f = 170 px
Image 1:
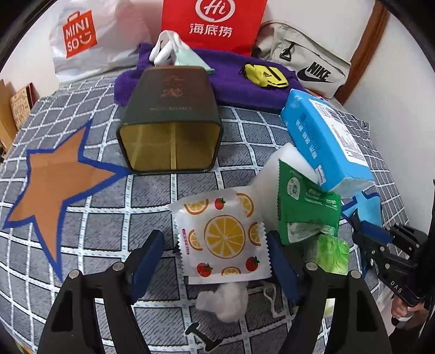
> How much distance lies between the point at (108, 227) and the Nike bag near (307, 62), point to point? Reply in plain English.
~53.9 centimetres
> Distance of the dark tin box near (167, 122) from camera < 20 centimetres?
Yep.
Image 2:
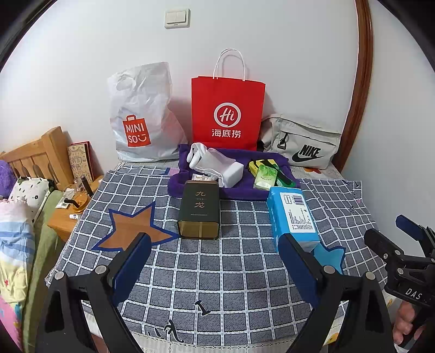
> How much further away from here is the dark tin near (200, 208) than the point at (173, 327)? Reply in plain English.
The dark tin near (200, 208) sits 12.8 centimetres further back.
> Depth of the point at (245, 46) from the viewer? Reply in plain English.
About 42.7 centimetres.
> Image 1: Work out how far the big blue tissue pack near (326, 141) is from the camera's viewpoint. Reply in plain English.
15.0 centimetres.
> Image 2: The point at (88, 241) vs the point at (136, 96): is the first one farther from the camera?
Nope.
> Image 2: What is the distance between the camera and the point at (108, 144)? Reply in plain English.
67.1 centimetres, roughly.
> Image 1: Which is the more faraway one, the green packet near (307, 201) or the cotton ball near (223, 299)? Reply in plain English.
The green packet is the more distant one.
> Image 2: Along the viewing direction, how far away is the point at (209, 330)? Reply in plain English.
The camera is 19.8 centimetres from the point at (209, 330).
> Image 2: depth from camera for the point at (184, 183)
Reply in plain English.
Around 43.8 centimetres.
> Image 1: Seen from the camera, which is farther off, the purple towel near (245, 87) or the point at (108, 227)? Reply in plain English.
I'd go with the purple towel near (245, 87).
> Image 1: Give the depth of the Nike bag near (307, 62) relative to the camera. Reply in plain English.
Depth: 30.1 centimetres.
